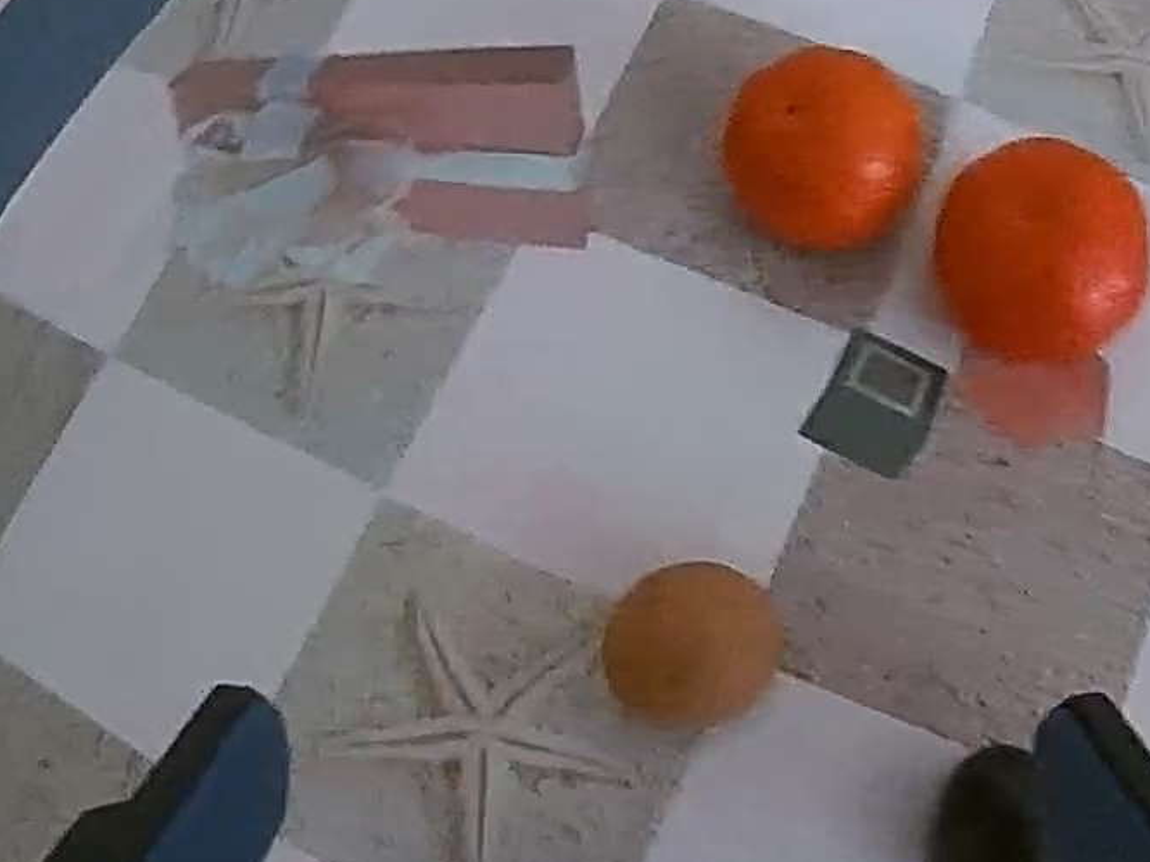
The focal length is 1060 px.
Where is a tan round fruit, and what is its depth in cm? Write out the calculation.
Pixel: (695, 640)
Opposite edges: (603, 642), (781, 642)
Span in the image = 781 - 603 = 178 px
Real span: about 2.6 cm
Depth = focal length * real span / span in the image = 1060 * 2.6 / 178 = 15.5 cm
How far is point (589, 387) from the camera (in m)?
0.187
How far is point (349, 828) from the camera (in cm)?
15.7
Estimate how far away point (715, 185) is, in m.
0.202
